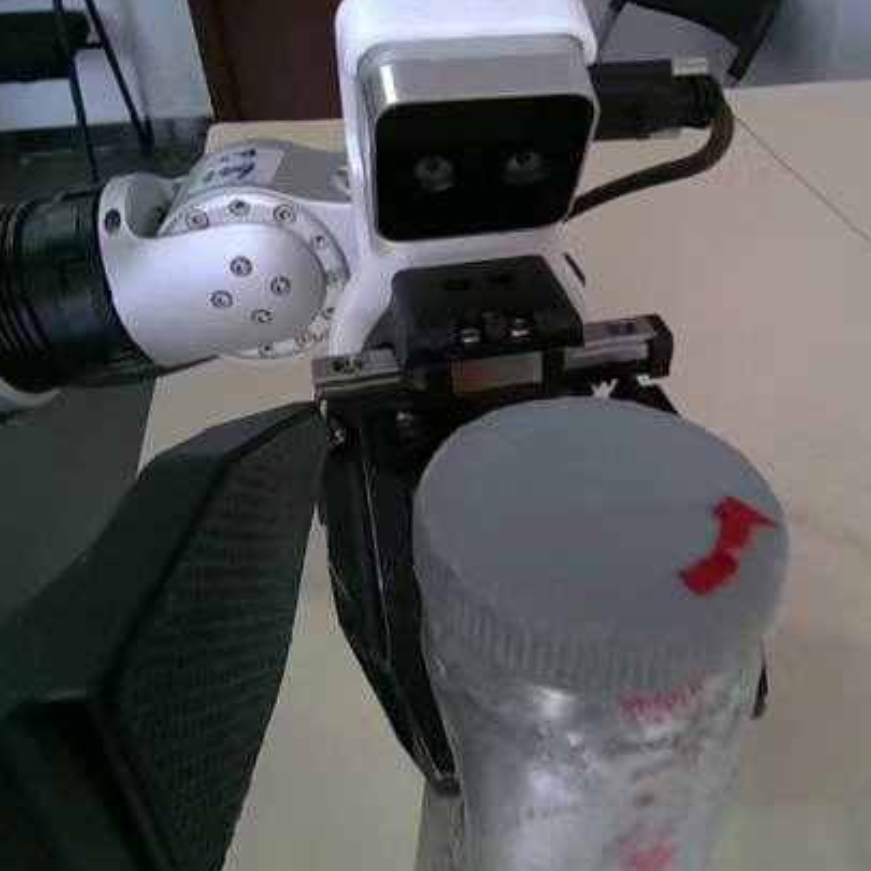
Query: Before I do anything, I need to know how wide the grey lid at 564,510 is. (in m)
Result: My estimate is 0.041 m.
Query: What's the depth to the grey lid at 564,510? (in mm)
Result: 93 mm or so.
